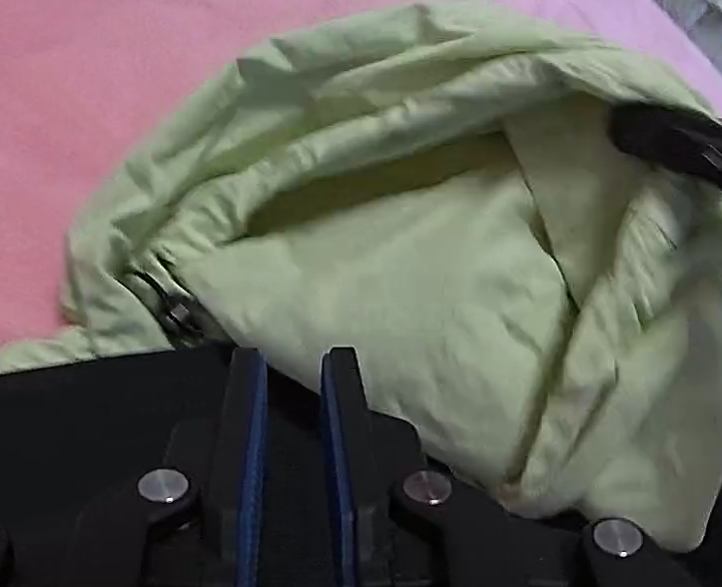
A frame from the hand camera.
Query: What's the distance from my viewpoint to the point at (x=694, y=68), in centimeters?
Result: The point at (x=694, y=68) sits about 63.1 cm away.
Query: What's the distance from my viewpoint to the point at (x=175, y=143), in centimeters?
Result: The point at (x=175, y=143) sits about 18.7 cm away.
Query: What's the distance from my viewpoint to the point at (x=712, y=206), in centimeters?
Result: The point at (x=712, y=206) sits about 18.1 cm away.
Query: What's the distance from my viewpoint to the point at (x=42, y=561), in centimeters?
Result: The point at (x=42, y=561) sits about 6.4 cm away.
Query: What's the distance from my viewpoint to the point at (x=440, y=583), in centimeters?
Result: The point at (x=440, y=583) sits about 6.8 cm away.
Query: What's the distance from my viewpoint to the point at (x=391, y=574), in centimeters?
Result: The point at (x=391, y=574) sits about 7.0 cm away.
